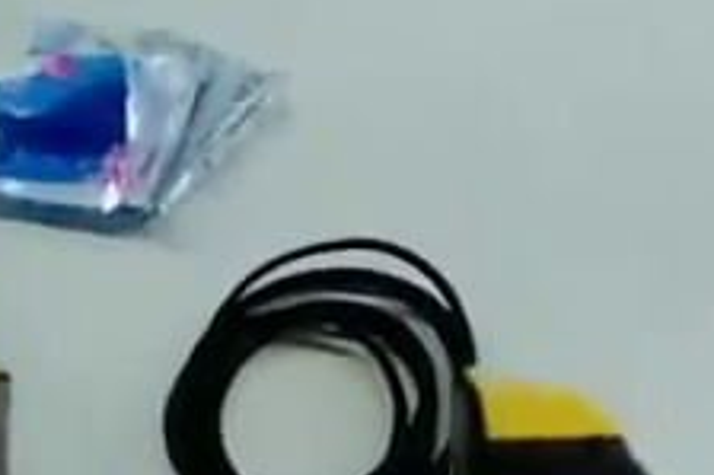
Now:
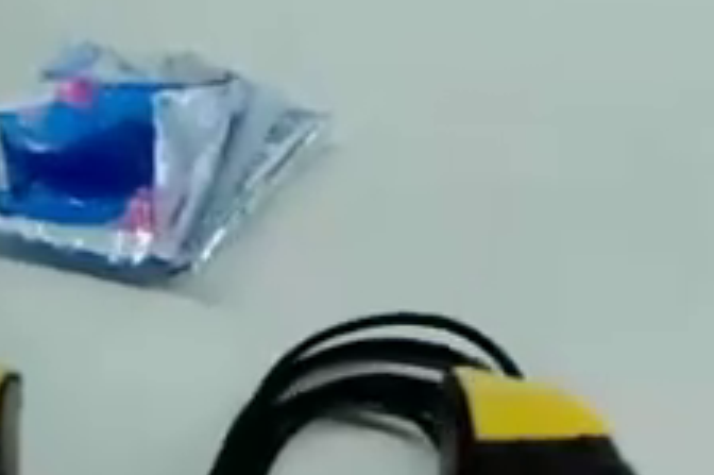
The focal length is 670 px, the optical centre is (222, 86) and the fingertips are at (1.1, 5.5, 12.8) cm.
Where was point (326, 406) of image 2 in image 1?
[281, 330]
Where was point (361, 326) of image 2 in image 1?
[311, 254]
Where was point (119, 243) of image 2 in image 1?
[94, 195]
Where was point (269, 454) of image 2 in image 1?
[226, 376]
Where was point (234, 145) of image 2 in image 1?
[201, 107]
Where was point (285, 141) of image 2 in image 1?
[246, 100]
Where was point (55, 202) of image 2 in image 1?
[36, 162]
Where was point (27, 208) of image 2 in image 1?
[10, 169]
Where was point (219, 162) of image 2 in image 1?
[187, 122]
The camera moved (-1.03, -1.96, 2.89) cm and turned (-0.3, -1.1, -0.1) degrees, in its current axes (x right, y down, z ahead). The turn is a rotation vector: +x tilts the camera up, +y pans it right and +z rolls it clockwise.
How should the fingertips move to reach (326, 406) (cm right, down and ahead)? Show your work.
Same point in image 1: (281, 330)
Lens distortion: too large to triangulate
Depth by eye ≈ 20.6 cm
Right of the camera ≈ 3.5 cm
Down from the camera ≈ 10.8 cm
Offset = (right, down, depth) - fingertips = (3.5, 10.8, 20.6) - (1.1, 5.5, 12.8) = (2.4, 5.3, 7.8) cm
Between the fingers? no
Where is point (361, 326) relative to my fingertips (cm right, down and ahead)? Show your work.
Same point in image 1: (311, 254)
Lens distortion: too large to triangulate
Depth by eye ≈ 22.4 cm
Right of the camera ≈ 5.0 cm
Down from the camera ≈ 8.5 cm
Offset = (right, down, depth) - fingertips = (5.0, 8.5, 22.4) - (1.1, 5.5, 12.8) = (3.9, 3.0, 9.6) cm
Between the fingers? no
